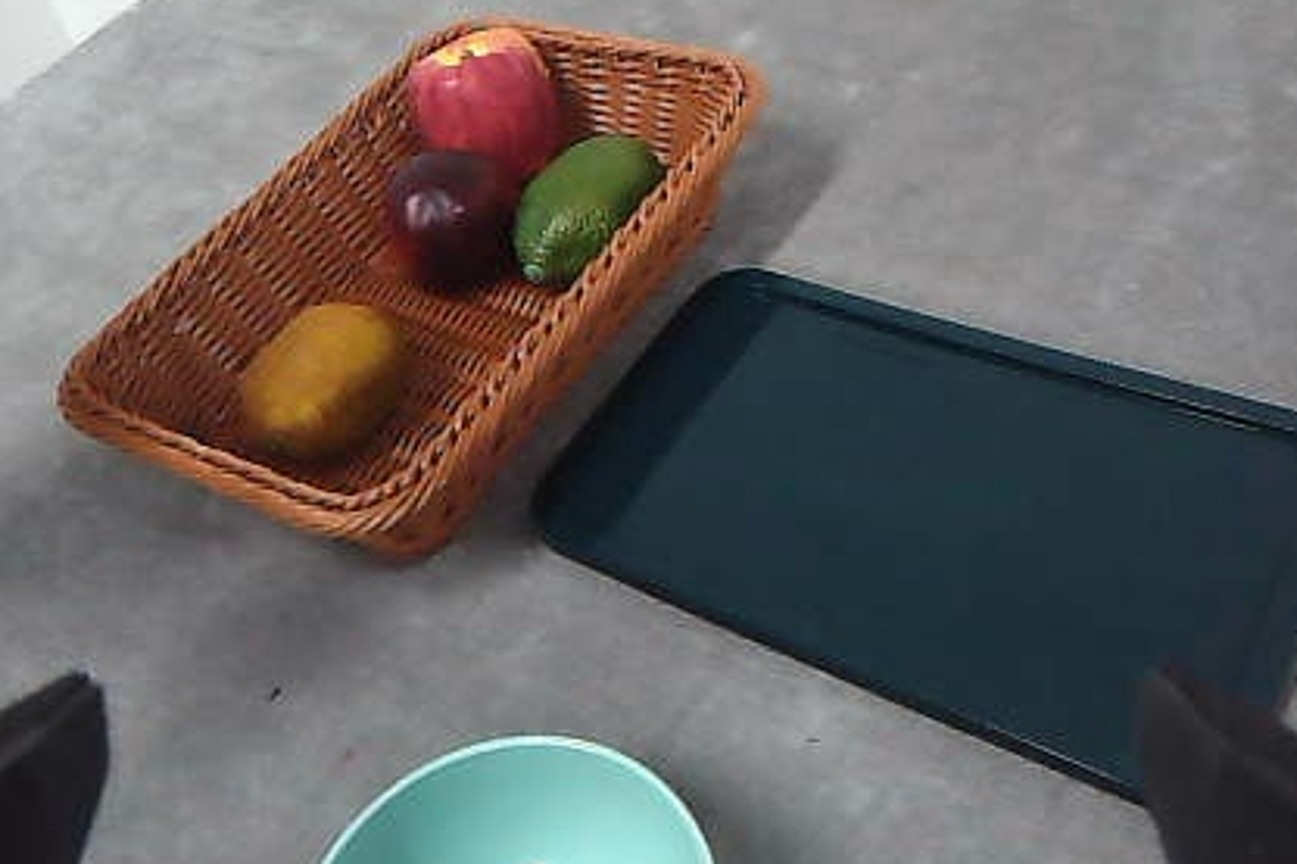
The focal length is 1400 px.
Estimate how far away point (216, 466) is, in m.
0.522
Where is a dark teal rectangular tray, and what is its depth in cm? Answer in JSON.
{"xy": [980, 522], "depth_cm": 50.0}
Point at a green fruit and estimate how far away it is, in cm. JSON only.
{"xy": [600, 179], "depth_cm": 59.4}
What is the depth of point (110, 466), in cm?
62.3
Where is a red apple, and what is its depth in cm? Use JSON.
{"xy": [481, 92], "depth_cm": 63.9}
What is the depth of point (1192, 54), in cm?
66.8
